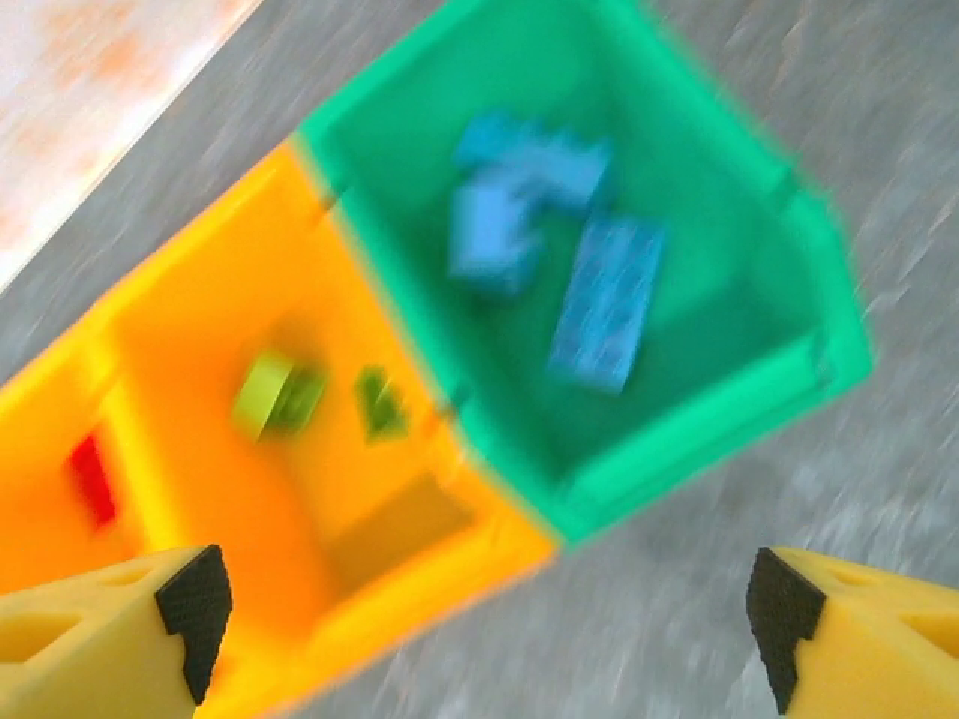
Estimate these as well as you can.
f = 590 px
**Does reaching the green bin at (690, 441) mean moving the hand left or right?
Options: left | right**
right

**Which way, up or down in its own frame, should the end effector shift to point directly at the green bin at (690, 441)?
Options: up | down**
down

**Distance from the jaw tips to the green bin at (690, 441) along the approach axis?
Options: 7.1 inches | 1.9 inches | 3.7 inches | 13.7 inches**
3.7 inches

